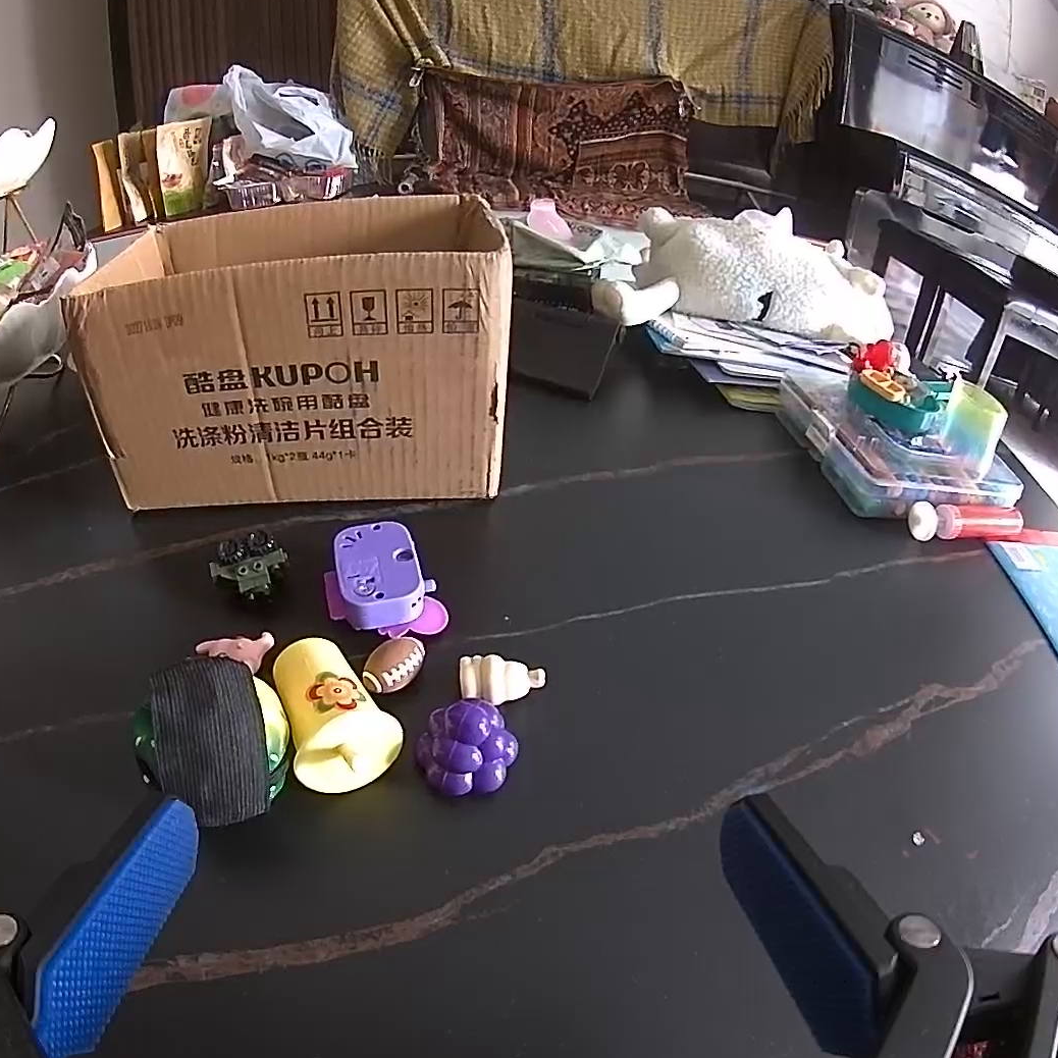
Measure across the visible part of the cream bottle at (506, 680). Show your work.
Real size: about 3.7 cm
Edges: (459, 680), (544, 680)
Size in the image = 544 - 459 = 85 px
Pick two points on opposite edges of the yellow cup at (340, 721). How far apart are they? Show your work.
Real size: about 6.4 cm
Edges: (320, 637), (356, 789)
Size in the image = sqrt((356 - 320)^2 + (789 - 637)^2) = 156 px
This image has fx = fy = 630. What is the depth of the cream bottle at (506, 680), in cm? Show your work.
Depth = focal length * real size / size in the image = 630 * 3.7 / 85 = 27.4 cm
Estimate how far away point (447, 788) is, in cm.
23.5
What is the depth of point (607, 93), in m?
1.141
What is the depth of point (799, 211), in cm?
129.2
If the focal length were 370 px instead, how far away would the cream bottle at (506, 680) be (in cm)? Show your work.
Depth = focal length * real size / size in the image = 370 * 3.7 / 85 = 16.1 cm
